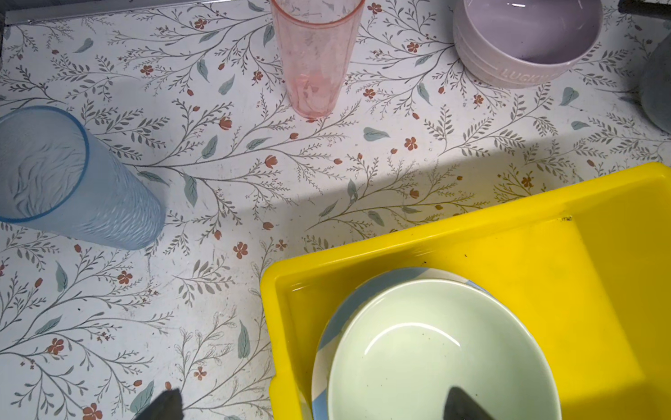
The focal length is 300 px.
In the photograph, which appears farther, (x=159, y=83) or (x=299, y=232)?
(x=159, y=83)

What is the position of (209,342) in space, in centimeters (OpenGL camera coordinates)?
(-13.2, -12.9, -29.8)

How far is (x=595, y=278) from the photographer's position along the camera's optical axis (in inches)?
13.86

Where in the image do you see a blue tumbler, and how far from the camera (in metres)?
[60, 177], 0.259 metres

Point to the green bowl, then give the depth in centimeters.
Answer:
(416, 373), 25.7 centimeters

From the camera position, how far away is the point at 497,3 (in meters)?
0.437

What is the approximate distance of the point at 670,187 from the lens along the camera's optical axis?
0.284m

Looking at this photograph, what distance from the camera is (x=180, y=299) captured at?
1.010 feet

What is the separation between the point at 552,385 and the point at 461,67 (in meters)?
0.356

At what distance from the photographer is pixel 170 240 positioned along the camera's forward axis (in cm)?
32.5

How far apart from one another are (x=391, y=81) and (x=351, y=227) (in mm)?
191

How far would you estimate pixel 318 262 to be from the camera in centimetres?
23.6

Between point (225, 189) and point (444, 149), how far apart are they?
267mm

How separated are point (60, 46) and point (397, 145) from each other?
0.452m

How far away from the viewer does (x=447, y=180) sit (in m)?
0.377

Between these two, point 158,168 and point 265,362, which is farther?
point 158,168

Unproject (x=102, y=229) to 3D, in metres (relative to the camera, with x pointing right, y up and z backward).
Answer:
(-0.198, -0.015, -0.241)

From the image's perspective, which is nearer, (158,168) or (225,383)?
(225,383)

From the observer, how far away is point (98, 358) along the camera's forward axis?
11.15 inches
